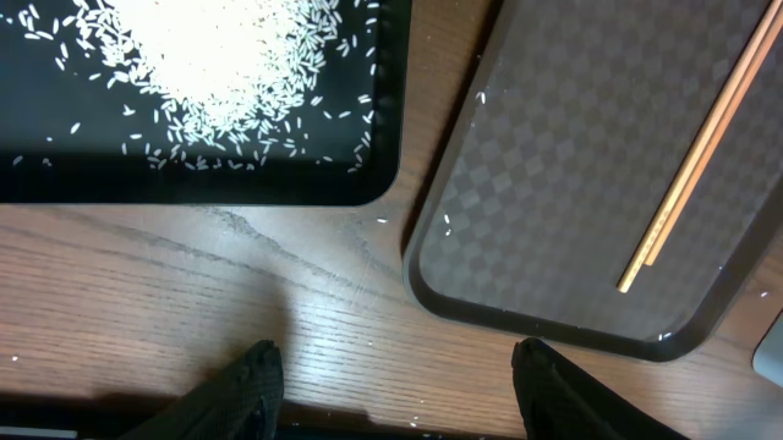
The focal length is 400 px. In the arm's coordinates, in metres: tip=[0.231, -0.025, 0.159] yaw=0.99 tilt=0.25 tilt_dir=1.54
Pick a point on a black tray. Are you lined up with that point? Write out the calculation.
Black tray: at (53, 99)
Where the gripper would land: (340, 204)
Offset right in the picture ≈ -0.145 m
Offset up in the picture ≈ 0.055 m
Picture right, in the arm's axes = (cos(yaw), sin(yaw)) = (cos(0.99), sin(0.99)) = (0.549, 0.836)
Picture up, in the arm's axes = (-sin(yaw), cos(yaw)) = (-0.836, 0.549)
Move = offset right × picture right + offset up × picture up = -0.145 × (0.549, 0.836) + 0.055 × (-0.836, 0.549) = (-0.126, -0.091) m
Goal = tip + move = (0.231, -0.025) + (-0.126, -0.091) = (0.105, -0.116) m
Distance to move = √((-0.126)² + (-0.091)²) = 0.155 m
Lined up (within 0.02 m)? 0.155 ≥ 0.02, so no
